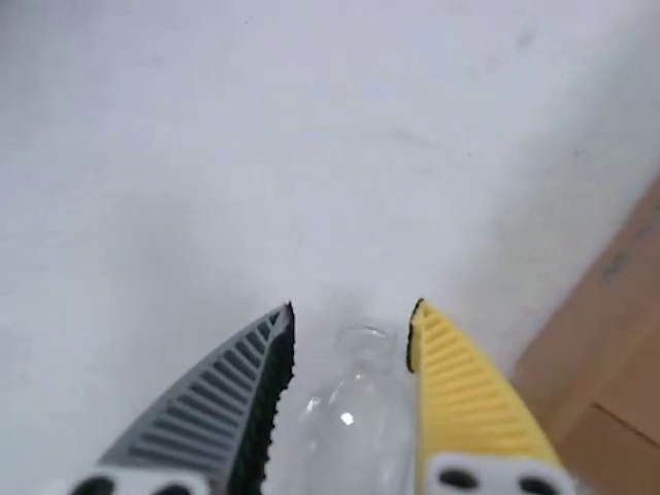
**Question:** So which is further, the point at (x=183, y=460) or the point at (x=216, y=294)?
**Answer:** point at (x=216, y=294)

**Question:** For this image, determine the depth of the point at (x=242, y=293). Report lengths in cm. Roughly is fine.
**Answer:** 18

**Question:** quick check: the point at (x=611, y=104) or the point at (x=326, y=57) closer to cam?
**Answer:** point at (x=611, y=104)

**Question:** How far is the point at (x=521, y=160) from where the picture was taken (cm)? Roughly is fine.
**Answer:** 14

